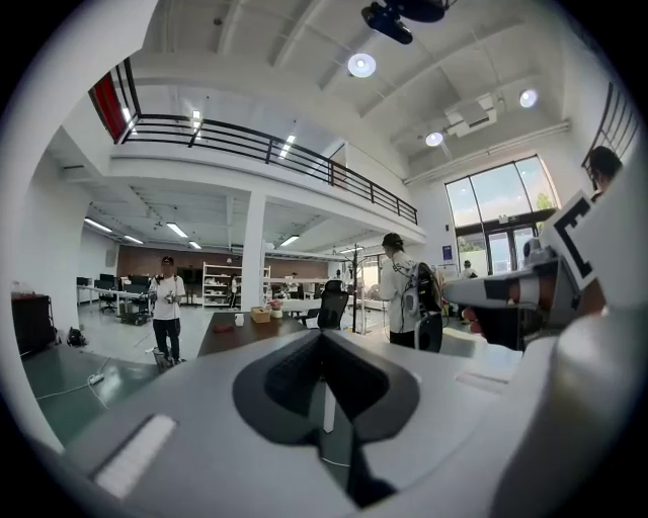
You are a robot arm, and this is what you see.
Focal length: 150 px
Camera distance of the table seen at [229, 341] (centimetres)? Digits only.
80.9
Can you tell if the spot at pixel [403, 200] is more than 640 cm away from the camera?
No.
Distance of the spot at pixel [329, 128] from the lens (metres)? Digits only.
3.204
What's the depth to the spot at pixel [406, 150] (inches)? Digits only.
179.2
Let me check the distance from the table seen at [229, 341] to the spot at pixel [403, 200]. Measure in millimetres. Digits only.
5504
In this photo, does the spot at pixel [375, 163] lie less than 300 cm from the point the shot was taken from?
No.
